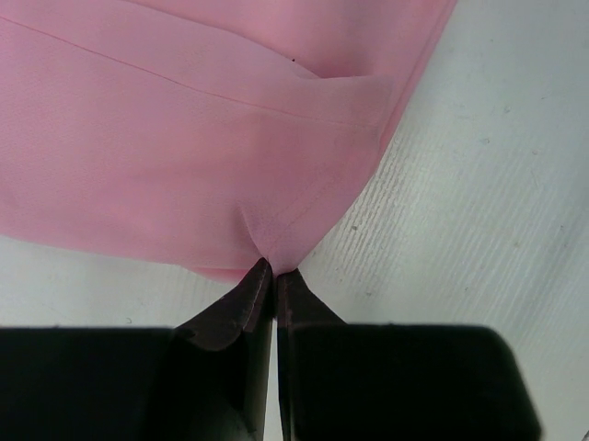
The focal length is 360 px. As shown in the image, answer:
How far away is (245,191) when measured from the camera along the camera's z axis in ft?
0.557

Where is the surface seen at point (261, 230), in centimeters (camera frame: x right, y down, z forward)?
(-1.3, 0.2, 16.7)

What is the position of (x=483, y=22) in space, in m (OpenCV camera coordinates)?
(0.086, -0.091, 0.159)

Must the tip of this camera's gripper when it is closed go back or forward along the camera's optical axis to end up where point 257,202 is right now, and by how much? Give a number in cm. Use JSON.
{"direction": "forward", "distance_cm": 2.0}

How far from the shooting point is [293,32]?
15.8 centimetres

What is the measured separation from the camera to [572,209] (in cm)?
18.6

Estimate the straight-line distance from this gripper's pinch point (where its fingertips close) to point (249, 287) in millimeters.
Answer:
41

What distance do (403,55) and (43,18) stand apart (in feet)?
0.517

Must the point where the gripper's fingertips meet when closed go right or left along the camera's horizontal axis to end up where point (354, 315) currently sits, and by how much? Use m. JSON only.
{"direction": "right", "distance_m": 0.041}

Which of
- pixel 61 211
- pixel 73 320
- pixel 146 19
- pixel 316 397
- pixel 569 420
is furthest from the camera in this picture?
pixel 569 420

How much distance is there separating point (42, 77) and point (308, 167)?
0.416 feet

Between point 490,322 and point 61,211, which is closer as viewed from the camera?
point 61,211

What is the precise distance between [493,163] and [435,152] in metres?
0.031

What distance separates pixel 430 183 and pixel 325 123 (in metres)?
0.063

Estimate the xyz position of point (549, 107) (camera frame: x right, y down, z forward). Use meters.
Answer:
(0.125, -0.057, 0.171)

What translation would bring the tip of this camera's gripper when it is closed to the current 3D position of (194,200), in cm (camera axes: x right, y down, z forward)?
(-4.1, -2.9, 2.3)

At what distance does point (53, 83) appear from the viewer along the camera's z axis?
0.161 meters

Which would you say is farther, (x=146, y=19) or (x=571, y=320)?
(x=571, y=320)

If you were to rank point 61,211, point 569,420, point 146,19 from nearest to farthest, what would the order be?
point 146,19 < point 61,211 < point 569,420

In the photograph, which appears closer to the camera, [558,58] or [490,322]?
[558,58]

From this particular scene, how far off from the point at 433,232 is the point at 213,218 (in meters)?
0.114

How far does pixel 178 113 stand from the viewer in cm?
16.2

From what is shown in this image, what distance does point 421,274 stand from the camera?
0.639 feet

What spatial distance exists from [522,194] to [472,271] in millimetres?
47

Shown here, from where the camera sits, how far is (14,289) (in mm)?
192

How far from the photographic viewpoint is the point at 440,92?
0.167 meters

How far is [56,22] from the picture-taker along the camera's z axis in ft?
0.503
